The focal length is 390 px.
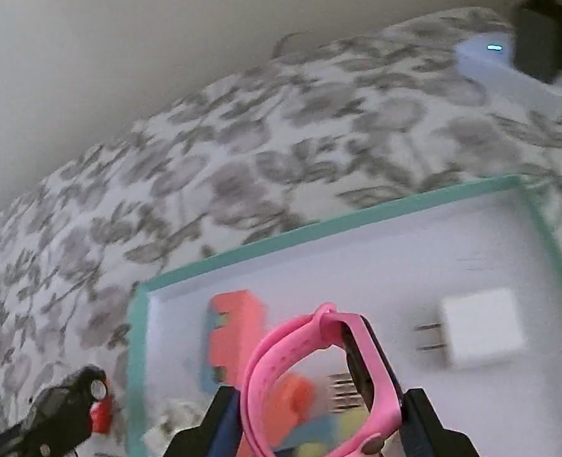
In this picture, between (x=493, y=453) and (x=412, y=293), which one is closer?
(x=493, y=453)

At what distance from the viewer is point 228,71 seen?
1.680 ft

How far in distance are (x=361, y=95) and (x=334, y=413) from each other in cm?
29.5

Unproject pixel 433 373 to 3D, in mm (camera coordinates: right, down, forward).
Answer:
(89, 83, 205)

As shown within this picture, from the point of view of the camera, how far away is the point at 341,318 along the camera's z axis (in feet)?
0.450

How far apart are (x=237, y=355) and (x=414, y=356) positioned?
0.362ft

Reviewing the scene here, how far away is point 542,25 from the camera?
0.739 feet

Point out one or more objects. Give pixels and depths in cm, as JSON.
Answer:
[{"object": "pink watch", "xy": [326, 398], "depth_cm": 22.0}]

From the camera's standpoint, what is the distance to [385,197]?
0.292m

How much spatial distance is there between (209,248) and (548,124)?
315 millimetres

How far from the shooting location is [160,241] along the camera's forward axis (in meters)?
0.356

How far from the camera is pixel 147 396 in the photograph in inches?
10.10

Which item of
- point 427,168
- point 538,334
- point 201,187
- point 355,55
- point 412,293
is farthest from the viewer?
point 355,55

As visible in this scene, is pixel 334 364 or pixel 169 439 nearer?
pixel 169 439

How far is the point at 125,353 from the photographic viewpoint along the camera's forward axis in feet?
1.000

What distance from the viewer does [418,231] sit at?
0.260 meters

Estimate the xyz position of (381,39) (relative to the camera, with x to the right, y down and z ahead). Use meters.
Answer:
(0.112, -0.231, 0.420)

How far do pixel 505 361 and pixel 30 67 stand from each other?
0.655 meters
